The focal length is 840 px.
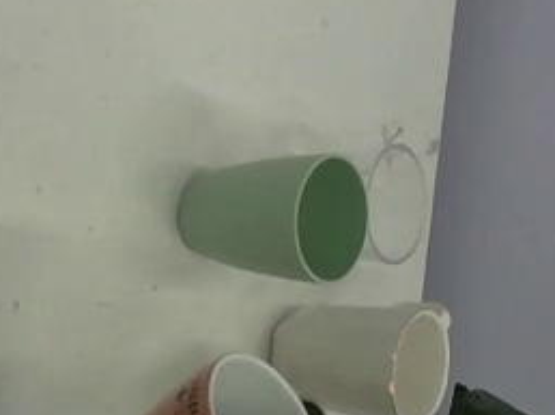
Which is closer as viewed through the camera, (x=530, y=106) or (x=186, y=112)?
(x=186, y=112)

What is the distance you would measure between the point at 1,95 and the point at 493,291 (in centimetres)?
54.5

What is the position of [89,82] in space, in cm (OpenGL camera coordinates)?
(-10.9, 7.1, -49.0)

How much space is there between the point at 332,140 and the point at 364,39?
9.6cm

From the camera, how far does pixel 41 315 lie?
18.27 inches

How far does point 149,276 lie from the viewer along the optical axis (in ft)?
1.736

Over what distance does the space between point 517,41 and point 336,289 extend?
340 millimetres

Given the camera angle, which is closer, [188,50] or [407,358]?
[188,50]

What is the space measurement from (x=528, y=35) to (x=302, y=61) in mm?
313

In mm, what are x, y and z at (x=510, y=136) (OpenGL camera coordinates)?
(229, 68, -850)

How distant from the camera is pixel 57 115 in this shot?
0.473 metres

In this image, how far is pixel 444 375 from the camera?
0.613 meters

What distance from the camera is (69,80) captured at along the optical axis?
0.480 m

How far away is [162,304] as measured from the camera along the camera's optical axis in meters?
0.538

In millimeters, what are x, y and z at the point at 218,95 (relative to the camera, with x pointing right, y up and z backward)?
(-41, 74, -578)

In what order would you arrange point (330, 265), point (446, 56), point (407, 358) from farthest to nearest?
point (446, 56) > point (407, 358) > point (330, 265)

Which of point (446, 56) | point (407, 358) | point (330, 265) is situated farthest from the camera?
point (446, 56)

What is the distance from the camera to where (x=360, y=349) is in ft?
1.870

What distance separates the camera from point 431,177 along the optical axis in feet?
2.734

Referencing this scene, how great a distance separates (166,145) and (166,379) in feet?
0.500

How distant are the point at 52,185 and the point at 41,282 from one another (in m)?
0.055

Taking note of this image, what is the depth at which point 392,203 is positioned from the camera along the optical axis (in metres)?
0.685
